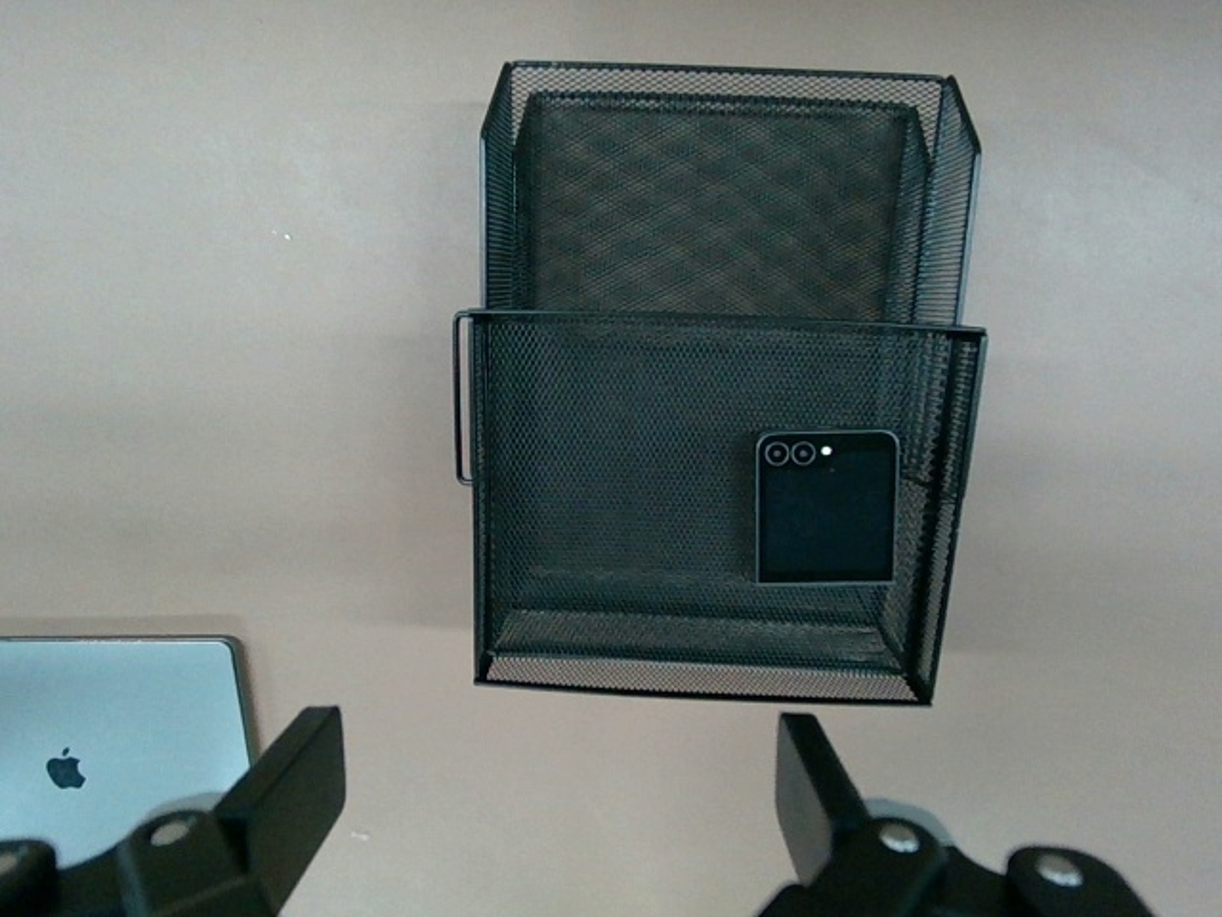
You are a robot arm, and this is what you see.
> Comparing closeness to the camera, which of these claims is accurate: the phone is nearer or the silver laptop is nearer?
the phone is nearer
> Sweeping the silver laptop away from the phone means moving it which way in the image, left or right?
left
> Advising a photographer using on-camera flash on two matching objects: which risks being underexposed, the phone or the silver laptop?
the silver laptop
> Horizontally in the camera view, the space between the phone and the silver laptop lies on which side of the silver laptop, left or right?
right
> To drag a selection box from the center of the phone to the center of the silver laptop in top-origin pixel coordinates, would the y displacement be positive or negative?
positive
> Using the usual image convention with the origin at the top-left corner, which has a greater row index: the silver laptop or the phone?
the silver laptop
